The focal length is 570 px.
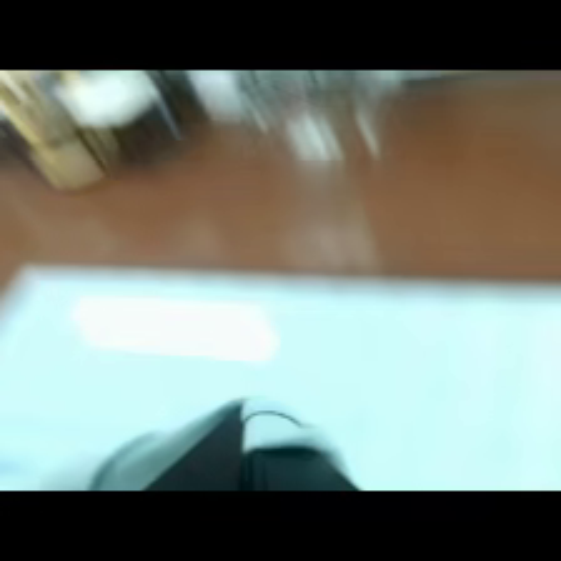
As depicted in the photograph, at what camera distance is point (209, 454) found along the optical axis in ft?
0.497
